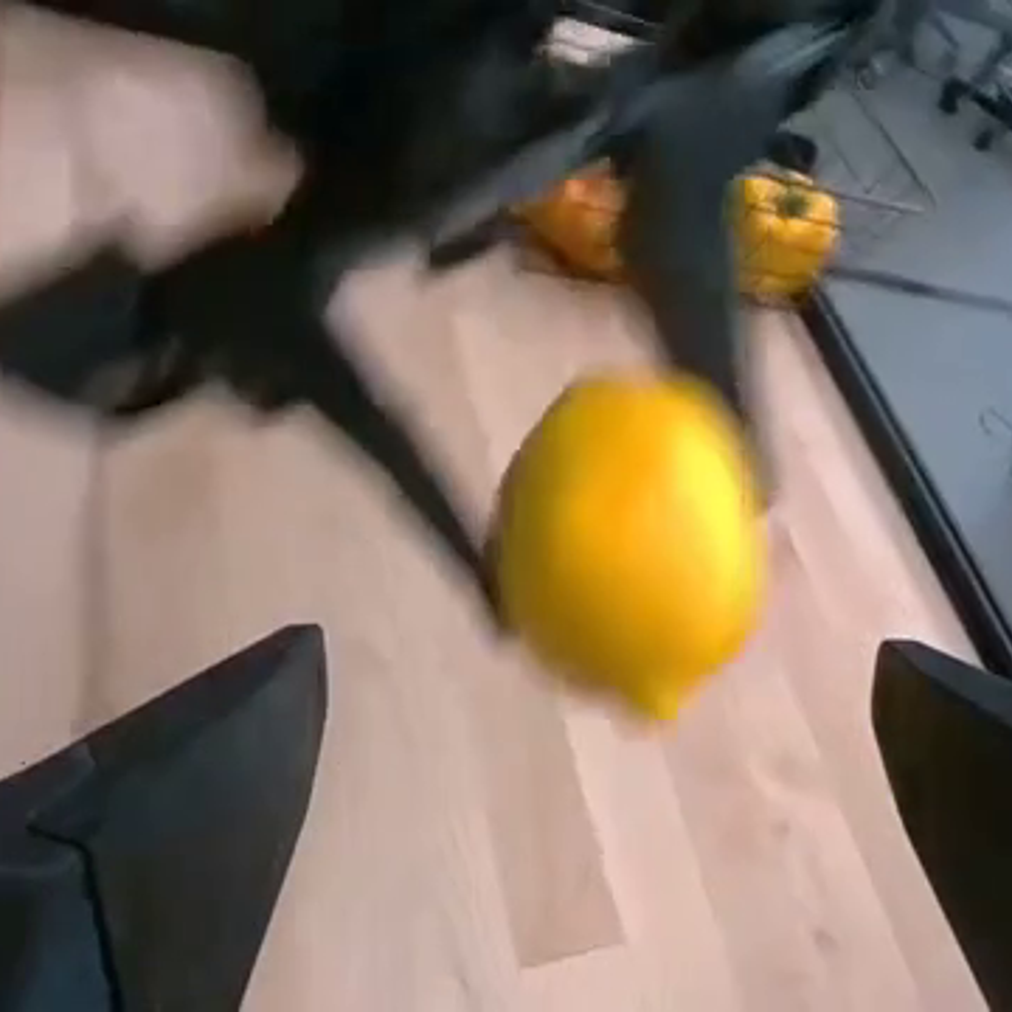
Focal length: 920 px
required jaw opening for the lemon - 5cm.
